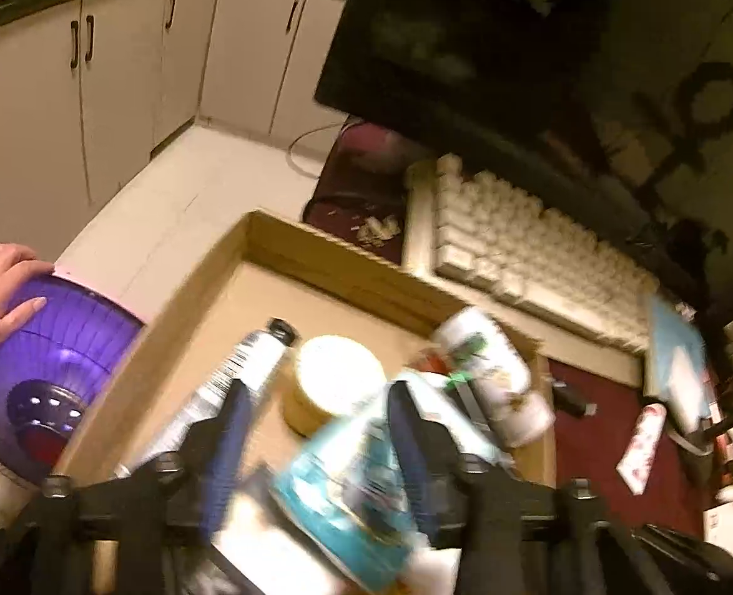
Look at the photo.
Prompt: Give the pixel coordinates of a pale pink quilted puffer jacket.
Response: I don't see a pale pink quilted puffer jacket.

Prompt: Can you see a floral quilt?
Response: No.

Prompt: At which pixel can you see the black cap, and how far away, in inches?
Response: (283, 332), 7 in

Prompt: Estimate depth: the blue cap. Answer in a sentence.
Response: I don't see a blue cap.

